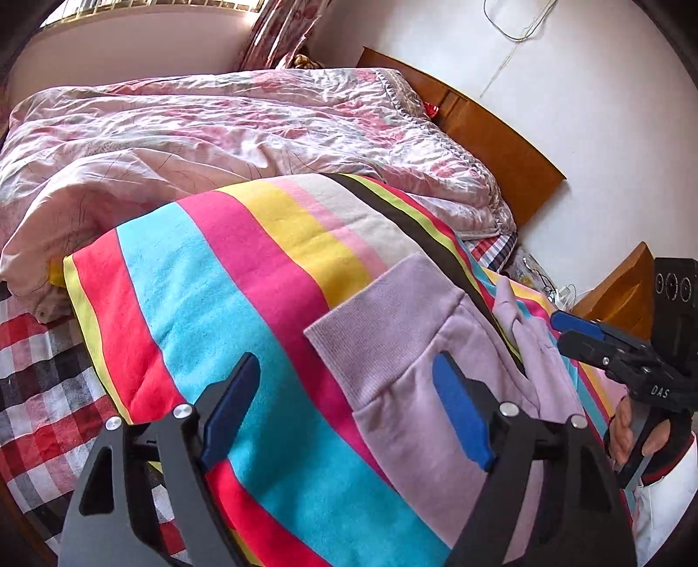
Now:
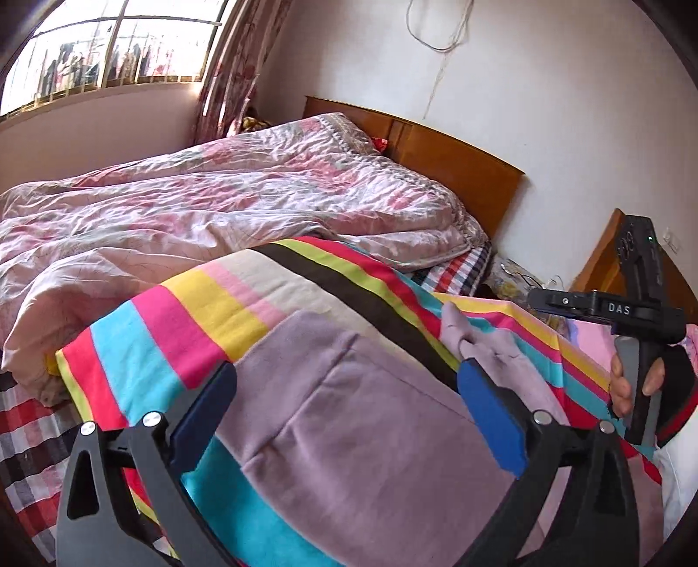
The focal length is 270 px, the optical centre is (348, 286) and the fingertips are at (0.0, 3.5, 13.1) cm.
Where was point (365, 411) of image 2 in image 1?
[469, 366]
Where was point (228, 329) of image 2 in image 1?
[310, 251]
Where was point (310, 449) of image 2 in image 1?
[425, 399]
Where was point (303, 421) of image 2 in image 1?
[427, 365]
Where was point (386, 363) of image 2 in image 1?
[484, 324]
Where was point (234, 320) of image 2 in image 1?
[316, 242]
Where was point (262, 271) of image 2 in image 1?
[339, 198]
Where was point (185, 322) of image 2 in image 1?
[255, 234]
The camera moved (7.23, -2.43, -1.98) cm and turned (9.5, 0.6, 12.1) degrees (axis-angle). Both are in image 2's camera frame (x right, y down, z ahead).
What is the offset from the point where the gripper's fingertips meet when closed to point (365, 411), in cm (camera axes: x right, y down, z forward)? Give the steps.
In image 1: (469, 366)
Lens distortion: too large to triangulate
Estimated depth ≈ 18.0 cm
Right of the camera ≈ 1.2 cm
Down from the camera ≈ 9.0 cm
Offset = (right, down, depth) - fingertips = (1.2, 9.0, 18.0) - (0.0, 3.5, 13.1) = (1.2, 5.5, 4.9) cm
If I closed now, would that point be between the fingertips? no
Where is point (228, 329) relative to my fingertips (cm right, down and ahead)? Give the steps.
In image 1: (310, 251)
Lens distortion: too large to triangulate
Estimated depth ≈ 21.5 cm
Right of the camera ≈ -10.4 cm
Down from the camera ≈ 3.7 cm
Offset = (right, down, depth) - fingertips = (-10.4, 3.7, 21.5) - (0.0, 3.5, 13.1) = (-10.4, 0.2, 8.4) cm
If I closed now, would that point be between the fingertips? no
